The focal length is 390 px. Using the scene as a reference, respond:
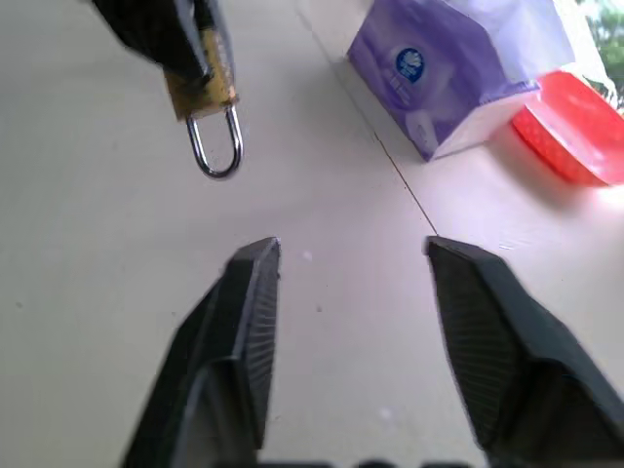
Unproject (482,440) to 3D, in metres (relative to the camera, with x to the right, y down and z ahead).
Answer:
(0.032, 0.038, 0.070)

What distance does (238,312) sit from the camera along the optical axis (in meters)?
0.067

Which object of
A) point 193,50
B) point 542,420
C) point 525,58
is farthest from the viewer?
point 525,58

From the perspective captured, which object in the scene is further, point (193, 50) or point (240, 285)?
point (193, 50)

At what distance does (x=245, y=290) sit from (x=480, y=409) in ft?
0.158

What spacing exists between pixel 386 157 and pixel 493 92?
0.081 meters

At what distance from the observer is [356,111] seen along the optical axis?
0.303 m

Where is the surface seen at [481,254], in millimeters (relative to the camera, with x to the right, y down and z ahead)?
(35, 4, 78)

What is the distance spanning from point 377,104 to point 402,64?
0.133 ft

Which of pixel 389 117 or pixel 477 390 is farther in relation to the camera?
pixel 389 117

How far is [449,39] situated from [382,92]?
0.218ft

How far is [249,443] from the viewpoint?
69 millimetres

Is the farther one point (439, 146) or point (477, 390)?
point (439, 146)

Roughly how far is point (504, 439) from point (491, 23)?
26.6cm

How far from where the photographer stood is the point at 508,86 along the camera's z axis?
9.92 inches

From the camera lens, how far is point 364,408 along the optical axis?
0.631 feet

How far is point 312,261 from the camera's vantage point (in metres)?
0.221

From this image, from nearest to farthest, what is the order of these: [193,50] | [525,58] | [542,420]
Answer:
[542,420] → [193,50] → [525,58]

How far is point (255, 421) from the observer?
0.221 ft

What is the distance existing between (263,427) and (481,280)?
48 millimetres

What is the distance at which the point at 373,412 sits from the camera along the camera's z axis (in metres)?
0.193

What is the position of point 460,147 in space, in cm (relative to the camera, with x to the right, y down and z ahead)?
(12.3, -6.9, 30.7)

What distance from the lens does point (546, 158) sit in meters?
0.334
